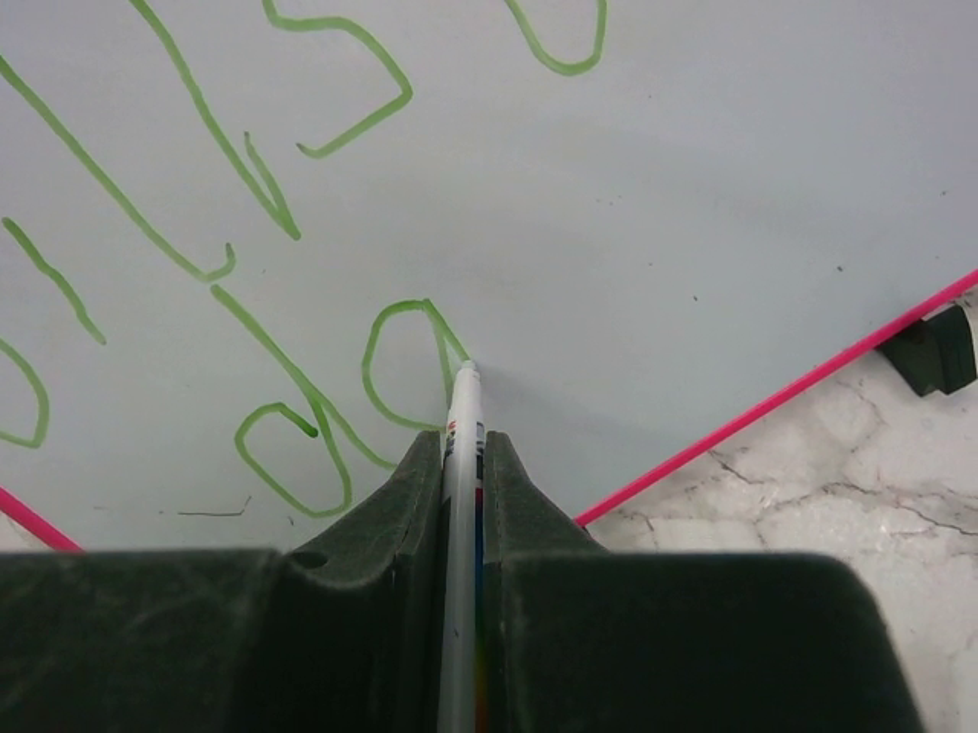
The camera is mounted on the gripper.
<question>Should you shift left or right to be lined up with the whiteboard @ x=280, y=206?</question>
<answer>Left, no doubt.</answer>
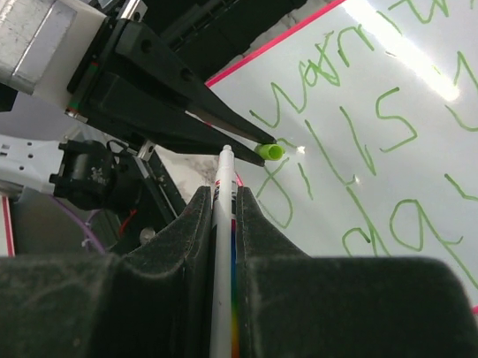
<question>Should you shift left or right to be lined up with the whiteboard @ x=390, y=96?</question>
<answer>Right, no doubt.</answer>
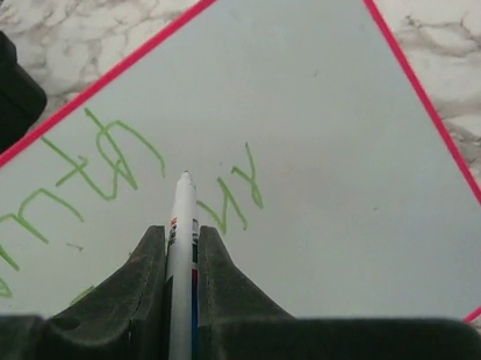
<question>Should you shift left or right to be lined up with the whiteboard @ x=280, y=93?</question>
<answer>Right, no doubt.</answer>
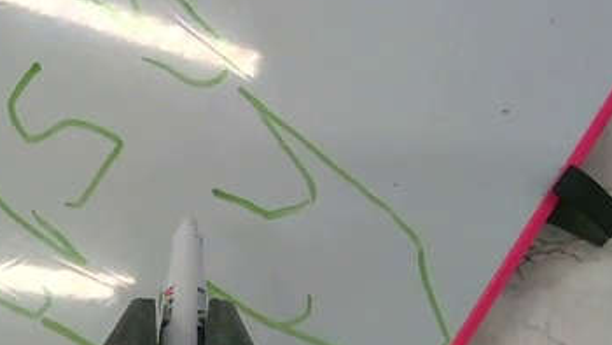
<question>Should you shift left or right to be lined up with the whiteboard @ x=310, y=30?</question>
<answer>Right, no doubt.</answer>
